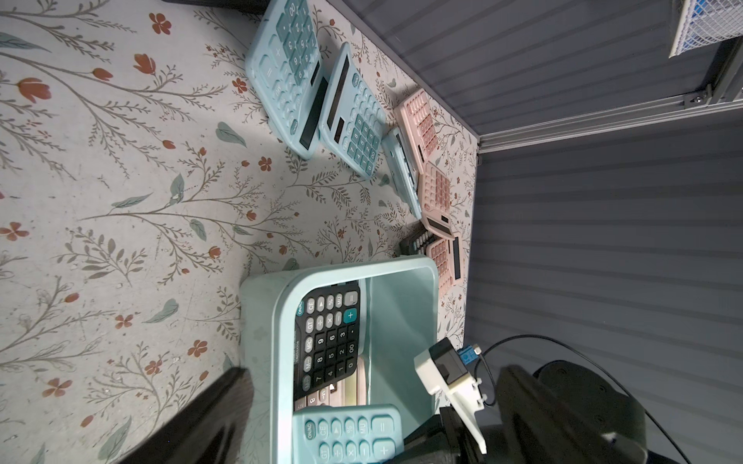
- Which of the two, the blue calculator @ (285,73) or the black calculator @ (326,321), is closer to the fingers of the gripper?
= black calculator
